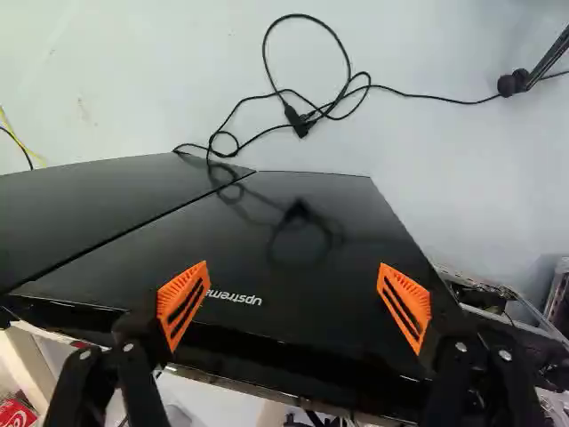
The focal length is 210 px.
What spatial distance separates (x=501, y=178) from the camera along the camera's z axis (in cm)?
76.7

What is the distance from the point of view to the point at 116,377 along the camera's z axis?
105mm

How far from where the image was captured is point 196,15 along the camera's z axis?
75.7cm

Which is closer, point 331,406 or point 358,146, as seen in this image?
point 331,406

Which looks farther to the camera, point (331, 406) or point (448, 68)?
point (448, 68)

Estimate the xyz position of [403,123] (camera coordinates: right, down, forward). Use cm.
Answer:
(40.0, -36.2, 76.5)

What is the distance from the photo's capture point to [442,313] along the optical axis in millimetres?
121

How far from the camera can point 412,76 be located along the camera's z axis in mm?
709

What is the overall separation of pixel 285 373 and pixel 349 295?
0.303 feet

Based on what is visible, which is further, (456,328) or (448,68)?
(448,68)

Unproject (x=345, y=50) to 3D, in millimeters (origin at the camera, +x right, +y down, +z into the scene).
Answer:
(180, -591, 717)

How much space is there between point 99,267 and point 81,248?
66 millimetres

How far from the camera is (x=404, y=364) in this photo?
0.507ft

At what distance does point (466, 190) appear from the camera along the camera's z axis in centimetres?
80.5

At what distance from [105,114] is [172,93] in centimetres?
38.0

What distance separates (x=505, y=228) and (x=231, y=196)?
1.042 m

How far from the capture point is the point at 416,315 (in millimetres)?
125

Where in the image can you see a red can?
[16, 414]
